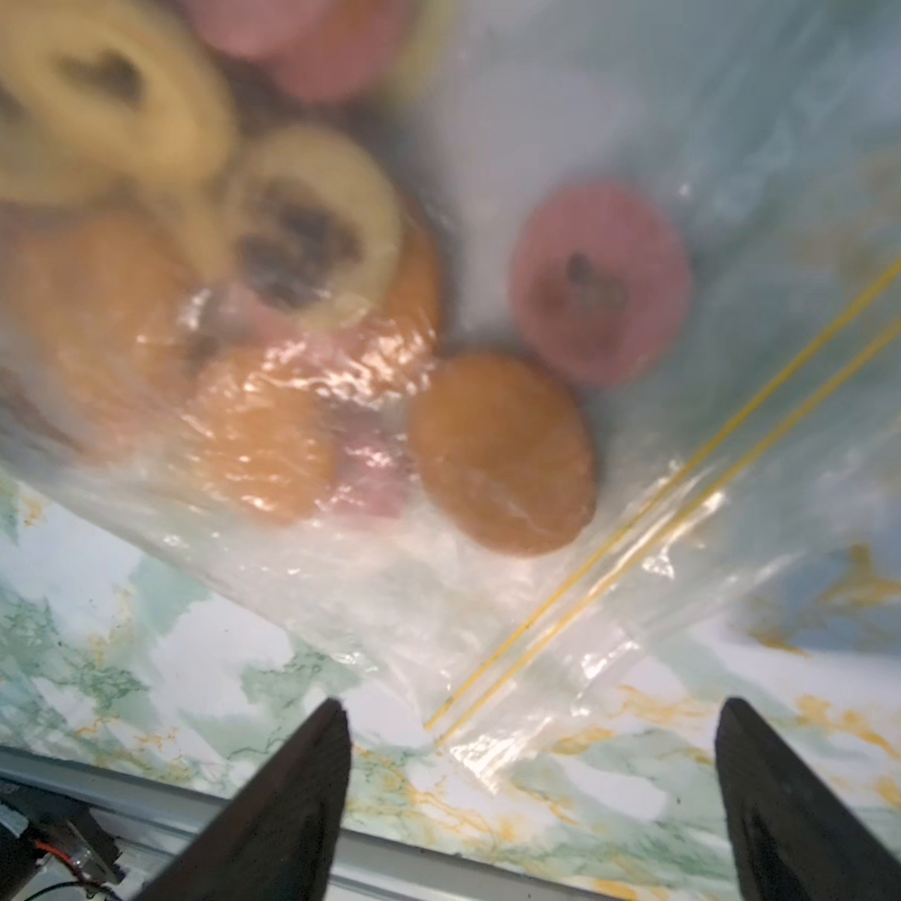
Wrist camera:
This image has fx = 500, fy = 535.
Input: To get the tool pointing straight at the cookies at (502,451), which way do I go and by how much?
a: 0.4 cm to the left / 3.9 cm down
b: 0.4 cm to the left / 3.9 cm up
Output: b
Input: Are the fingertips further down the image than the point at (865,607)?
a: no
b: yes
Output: b
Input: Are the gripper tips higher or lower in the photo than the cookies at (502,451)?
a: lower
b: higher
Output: a
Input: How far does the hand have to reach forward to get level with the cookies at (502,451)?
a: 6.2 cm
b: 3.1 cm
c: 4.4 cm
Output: b
